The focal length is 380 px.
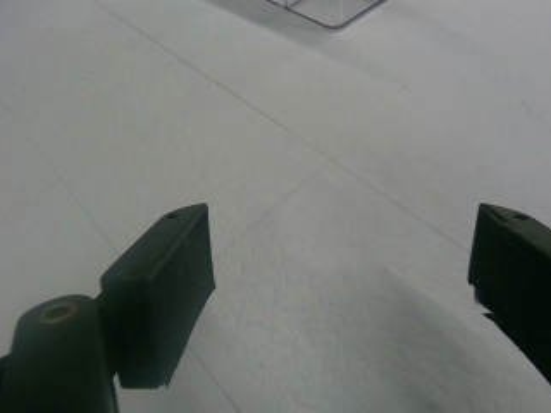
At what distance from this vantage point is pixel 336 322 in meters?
0.13

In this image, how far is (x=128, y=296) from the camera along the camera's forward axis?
0.218 feet

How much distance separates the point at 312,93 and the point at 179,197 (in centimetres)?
8.6

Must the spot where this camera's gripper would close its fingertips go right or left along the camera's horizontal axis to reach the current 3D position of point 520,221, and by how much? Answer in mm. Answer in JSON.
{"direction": "right", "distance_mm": 37}

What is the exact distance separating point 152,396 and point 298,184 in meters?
0.10

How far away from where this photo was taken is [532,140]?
0.16 m

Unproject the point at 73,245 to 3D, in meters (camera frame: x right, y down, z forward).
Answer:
(-0.083, 0.016, 0.162)

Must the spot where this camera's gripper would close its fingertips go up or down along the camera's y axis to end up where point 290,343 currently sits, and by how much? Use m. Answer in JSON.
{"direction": "down", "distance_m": 0.040}

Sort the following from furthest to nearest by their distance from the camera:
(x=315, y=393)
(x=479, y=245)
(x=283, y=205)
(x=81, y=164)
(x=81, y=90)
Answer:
(x=81, y=90), (x=81, y=164), (x=283, y=205), (x=315, y=393), (x=479, y=245)

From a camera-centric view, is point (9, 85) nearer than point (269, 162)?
No

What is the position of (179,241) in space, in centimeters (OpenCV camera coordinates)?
(-2.0, 0.7, 7.9)

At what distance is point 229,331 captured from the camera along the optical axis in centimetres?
13.2

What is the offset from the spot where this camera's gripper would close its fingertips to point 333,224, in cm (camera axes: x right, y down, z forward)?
(0.5, 0.1, 3.8)

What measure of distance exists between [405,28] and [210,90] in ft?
0.40

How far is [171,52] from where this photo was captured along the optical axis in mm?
234

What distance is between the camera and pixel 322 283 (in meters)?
0.14

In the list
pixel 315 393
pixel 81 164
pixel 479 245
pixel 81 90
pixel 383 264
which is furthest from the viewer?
pixel 81 90

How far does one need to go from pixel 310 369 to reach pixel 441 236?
0.07m

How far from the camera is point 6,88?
236 millimetres

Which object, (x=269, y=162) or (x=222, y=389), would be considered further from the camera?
(x=269, y=162)

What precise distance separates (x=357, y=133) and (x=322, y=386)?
0.364ft

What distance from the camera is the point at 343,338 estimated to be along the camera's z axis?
0.12m

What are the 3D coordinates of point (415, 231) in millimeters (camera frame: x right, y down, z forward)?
(55, 10, 142)

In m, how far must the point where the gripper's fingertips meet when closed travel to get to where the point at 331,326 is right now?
0.04

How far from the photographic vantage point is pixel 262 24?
239mm

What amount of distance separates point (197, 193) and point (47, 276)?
0.218ft

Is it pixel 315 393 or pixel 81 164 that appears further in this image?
pixel 81 164
